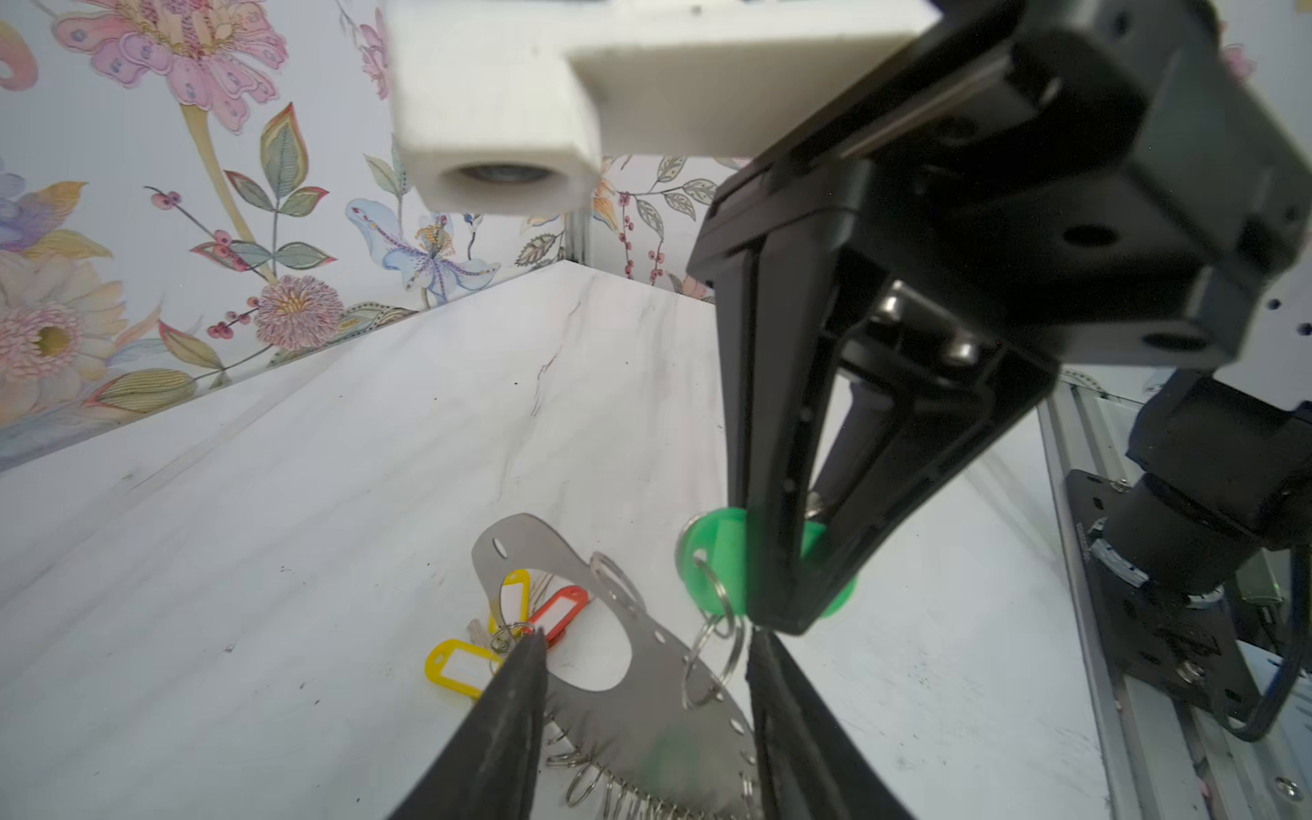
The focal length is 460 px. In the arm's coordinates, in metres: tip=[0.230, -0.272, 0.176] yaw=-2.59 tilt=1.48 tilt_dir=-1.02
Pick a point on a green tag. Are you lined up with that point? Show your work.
Green tag: at (713, 561)
Where the gripper would land if lowered straight down: below the image
Error right in the image ~ 0.014 m
Error up in the image ~ 0.015 m
Image right, in the arm's axes = (cos(yaw), sin(yaw)) = (cos(-2.59), sin(-2.59)) = (-0.852, -0.524)
Image up, in the arm's axes = (-sin(yaw), cos(yaw)) = (0.524, -0.852)
Move = error right * image right + error up * image up = 0.014 * (-0.852, -0.524) + 0.015 * (0.524, -0.852) = (-0.004, -0.020) m
Target = tip + move = (0.230, -0.272) + (-0.004, -0.020) = (0.226, -0.292) m
Length of the move = sqrt((-0.004)**2 + (-0.020)**2) = 0.02040 m
Lined up (within 0.02 m)? 0.02040 >= 0.02, so no
